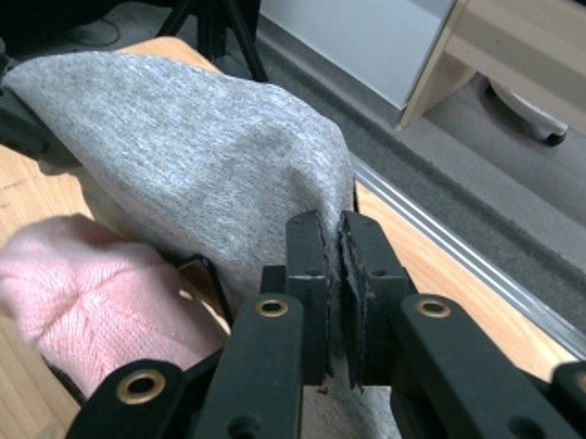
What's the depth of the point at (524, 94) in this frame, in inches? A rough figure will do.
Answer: About 45 inches.
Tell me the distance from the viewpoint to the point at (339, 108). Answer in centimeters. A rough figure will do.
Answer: About 149 centimeters.
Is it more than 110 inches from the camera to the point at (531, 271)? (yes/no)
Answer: No.
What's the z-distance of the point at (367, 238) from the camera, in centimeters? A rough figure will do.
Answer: About 9 centimeters.
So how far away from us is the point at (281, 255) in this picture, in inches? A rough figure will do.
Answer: About 4 inches.
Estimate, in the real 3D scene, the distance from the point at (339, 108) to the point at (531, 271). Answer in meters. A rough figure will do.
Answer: About 0.85 meters.
